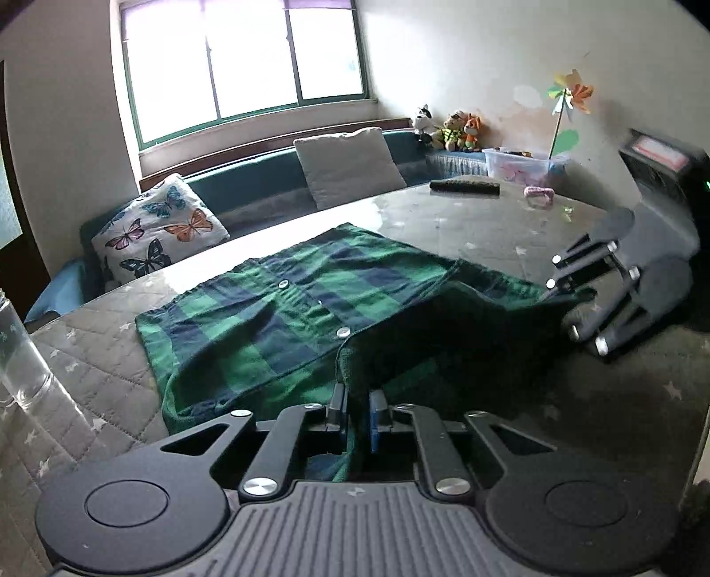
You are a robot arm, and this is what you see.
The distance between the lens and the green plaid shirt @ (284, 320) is 13.2 in.
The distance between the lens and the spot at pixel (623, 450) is 6.2 in.
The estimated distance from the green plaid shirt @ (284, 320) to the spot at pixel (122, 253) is 54.8 in.
